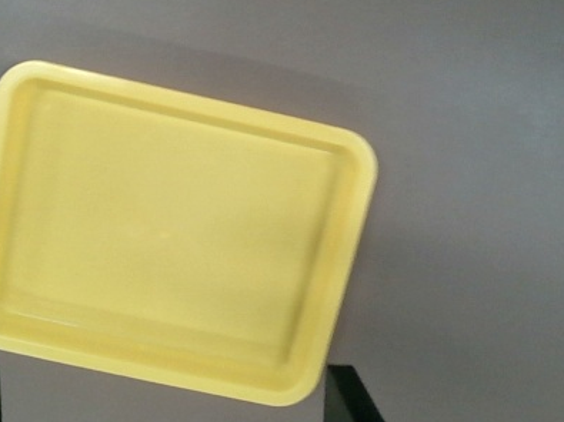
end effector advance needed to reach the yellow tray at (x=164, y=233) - 0.348 m.
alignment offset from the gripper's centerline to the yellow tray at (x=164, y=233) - 0.023 m to the left, then 0.035 m down.
